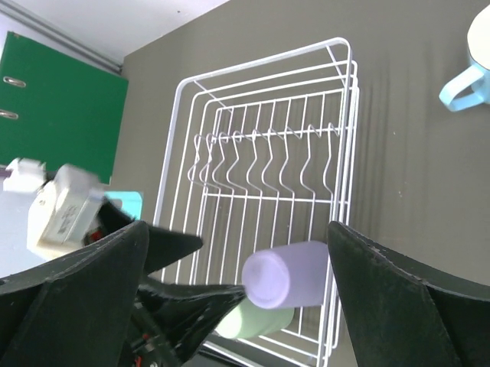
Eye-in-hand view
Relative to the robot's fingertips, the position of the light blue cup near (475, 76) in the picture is higher.
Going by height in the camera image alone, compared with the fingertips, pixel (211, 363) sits lower.
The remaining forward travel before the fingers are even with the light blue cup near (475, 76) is 18 cm.
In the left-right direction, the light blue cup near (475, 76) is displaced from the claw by 22 cm to the right.
